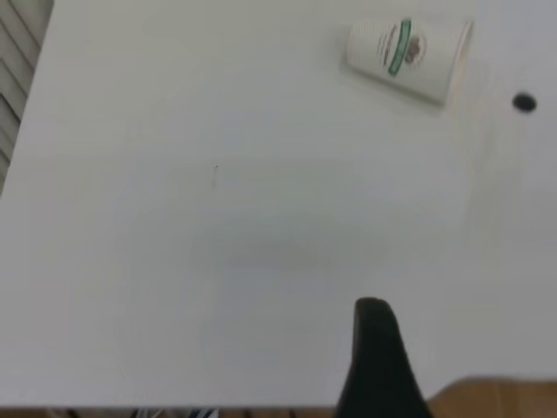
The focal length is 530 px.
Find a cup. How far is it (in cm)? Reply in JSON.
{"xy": [419, 56], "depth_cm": 54.4}
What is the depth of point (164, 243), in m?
0.528
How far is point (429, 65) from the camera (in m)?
0.548
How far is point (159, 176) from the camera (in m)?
0.561
